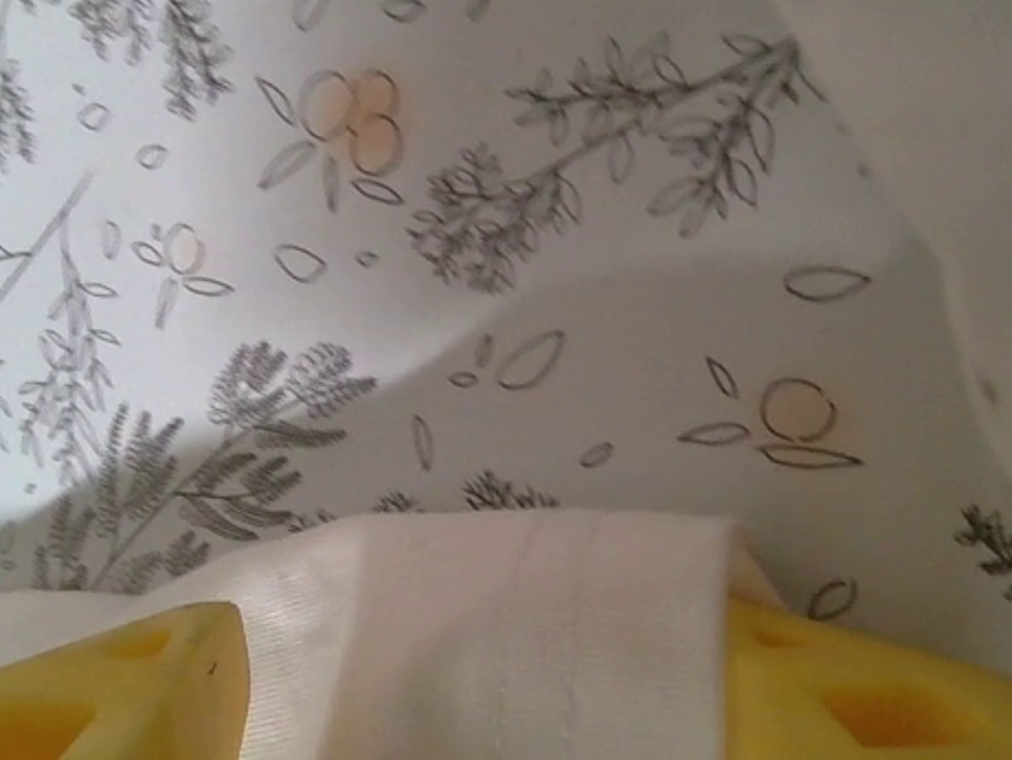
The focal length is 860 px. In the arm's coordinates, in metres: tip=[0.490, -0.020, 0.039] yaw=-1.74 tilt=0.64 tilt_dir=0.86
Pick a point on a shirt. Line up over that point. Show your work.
Shirt: pixel (486, 644)
Spot straight below the gripper: (477, 622)
Gap right in the picture ~ 0.001 m
Gap up in the picture ~ -0.002 m
Picture right, in the arm's axes = (cos(yaw), sin(yaw)) = (cos(-1.74), sin(-1.74)) = (-0.168, -0.986)
Picture up, in the arm's axes = (-sin(yaw), cos(yaw)) = (0.986, -0.168)
Move = gap right * picture right + gap up * picture up = 0.001 * (-0.168, -0.986) + (-0.002) * (0.986, -0.168) = (-0.002, -0.001) m
New position = tip + move = (0.490, -0.020) + (-0.002, -0.001) = (0.488, -0.021) m
Distance to move = sqrt((-0.002)**2 + (-0.001)**2) = 0.002 m
Lined up to begin with (within 0.02 m)? 0.002 < 0.02, so yes
